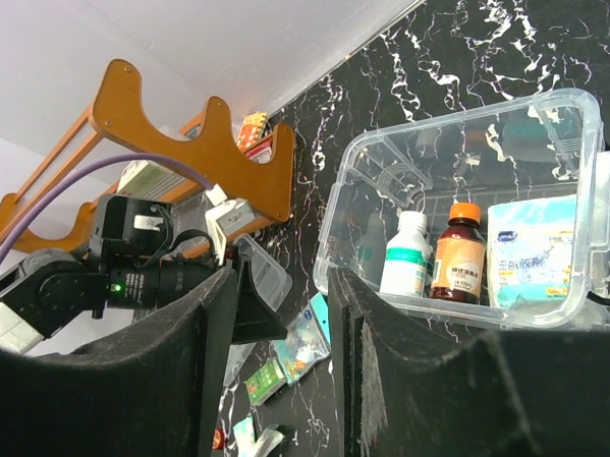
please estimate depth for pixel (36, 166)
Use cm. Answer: I'd say 88.3cm.
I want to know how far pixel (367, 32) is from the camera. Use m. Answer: It's 0.665m away.
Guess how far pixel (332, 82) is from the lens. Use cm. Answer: Approximately 68.6cm.
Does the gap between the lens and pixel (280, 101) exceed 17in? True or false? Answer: True
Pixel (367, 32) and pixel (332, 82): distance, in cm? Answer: Approximately 9.9cm.
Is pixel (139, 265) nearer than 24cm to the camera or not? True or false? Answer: False
